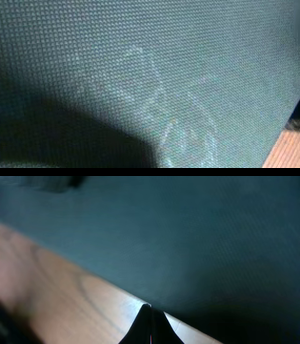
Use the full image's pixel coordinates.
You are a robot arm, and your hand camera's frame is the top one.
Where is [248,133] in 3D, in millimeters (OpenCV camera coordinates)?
(32, 16, 112)

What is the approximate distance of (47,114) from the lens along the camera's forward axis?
0.074 meters

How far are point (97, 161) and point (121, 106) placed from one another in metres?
0.014

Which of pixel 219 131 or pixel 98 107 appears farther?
pixel 219 131

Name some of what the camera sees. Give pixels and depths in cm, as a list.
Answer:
- textured dark lid [85, 12]: 7.7 cm

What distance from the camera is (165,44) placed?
9.1 cm

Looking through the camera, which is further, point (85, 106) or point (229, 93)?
point (229, 93)

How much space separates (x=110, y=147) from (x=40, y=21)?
33 millimetres

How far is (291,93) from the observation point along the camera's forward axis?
12.7cm

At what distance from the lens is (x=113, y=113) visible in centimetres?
8.2

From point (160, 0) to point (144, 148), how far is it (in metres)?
0.039

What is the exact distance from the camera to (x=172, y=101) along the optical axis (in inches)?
3.64

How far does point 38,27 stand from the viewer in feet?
0.234

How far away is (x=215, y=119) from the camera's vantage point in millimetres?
103

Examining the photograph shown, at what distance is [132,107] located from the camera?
85mm

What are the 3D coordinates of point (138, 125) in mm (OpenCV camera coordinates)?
(-3, 10, 86)

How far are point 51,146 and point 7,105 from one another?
0.013 meters
